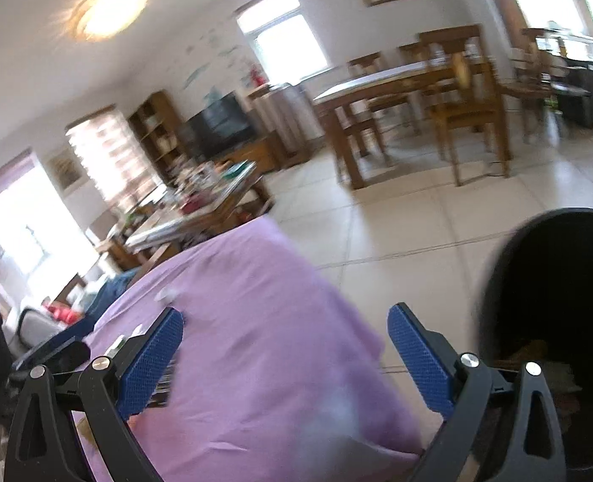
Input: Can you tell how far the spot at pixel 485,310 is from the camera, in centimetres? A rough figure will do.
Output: I'd say 16 centimetres.
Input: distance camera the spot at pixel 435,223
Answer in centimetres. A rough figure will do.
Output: I'd say 130 centimetres.
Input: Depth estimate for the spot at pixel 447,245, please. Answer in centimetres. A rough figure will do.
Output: I'd estimate 115 centimetres.
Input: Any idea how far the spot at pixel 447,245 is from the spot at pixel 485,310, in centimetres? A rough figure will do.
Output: My estimate is 116 centimetres.
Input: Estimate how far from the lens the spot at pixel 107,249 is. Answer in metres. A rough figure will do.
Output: Around 2.63 metres.
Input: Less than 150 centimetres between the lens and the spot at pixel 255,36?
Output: No.
